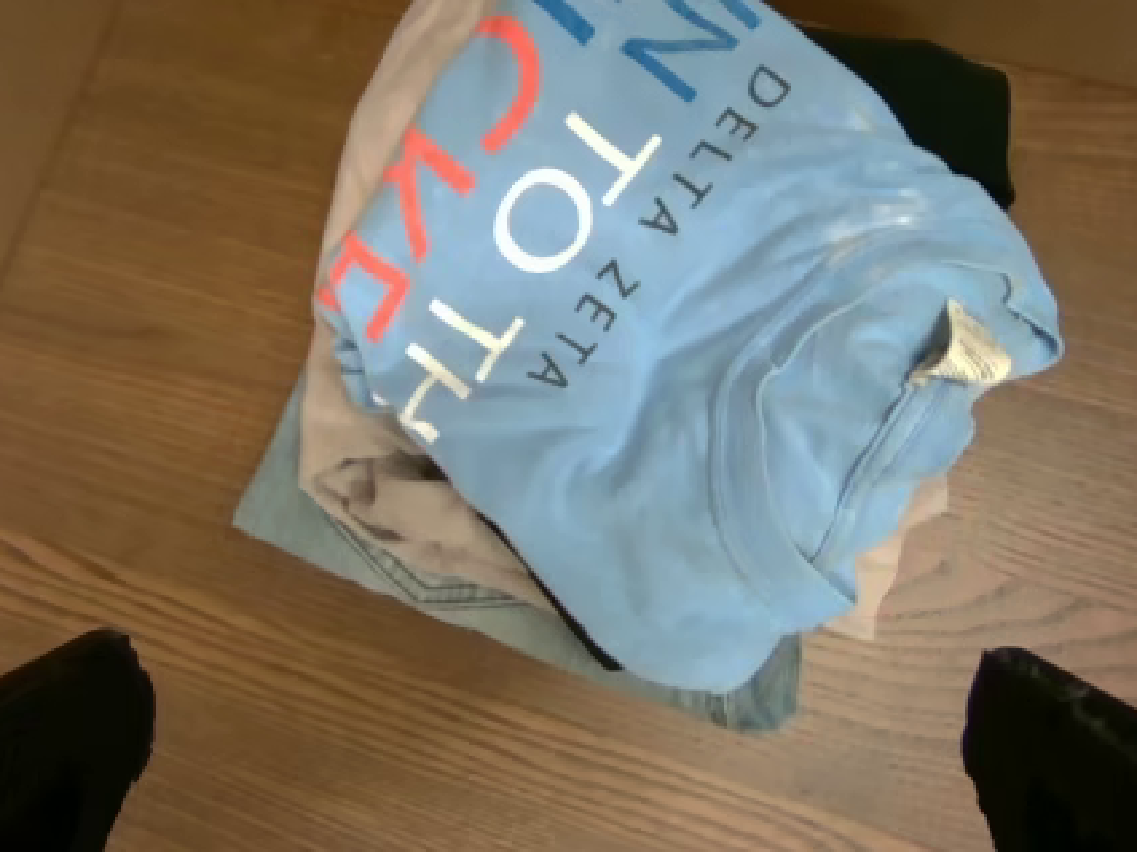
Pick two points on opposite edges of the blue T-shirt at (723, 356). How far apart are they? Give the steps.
Actual size ~ 21.7 cm
Edges: (423, 108), (902, 505)
Size in pixels = sqrt((902 - 423)**2 + (505 - 108)**2) = 622 px
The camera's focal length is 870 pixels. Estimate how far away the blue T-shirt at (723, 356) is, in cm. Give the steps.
Distance from the camera = focal length * actual size / size in pixels = 870 * 21.7 / 622 = 30.4 cm
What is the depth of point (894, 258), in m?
0.300
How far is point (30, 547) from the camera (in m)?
0.441
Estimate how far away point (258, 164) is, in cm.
47.5
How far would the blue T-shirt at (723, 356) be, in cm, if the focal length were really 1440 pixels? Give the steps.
Distance from the camera = focal length * actual size / size in pixels = 1440 * 21.7 / 622 = 50.2 cm
